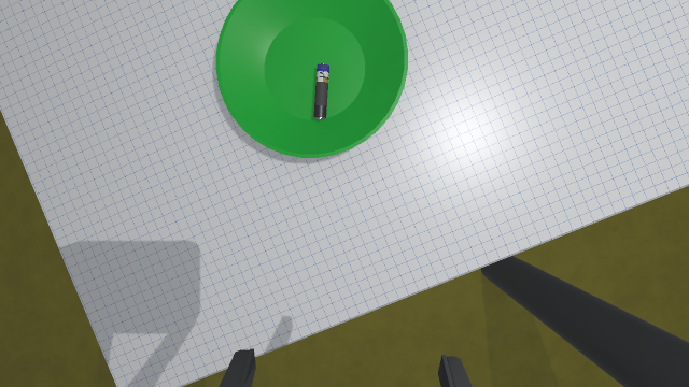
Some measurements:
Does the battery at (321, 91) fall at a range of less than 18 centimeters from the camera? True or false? False
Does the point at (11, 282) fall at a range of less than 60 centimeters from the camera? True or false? False
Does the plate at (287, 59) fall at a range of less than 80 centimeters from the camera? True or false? True
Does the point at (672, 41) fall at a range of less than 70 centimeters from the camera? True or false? True
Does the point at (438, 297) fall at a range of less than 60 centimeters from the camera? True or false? False
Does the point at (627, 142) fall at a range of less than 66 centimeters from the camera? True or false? True
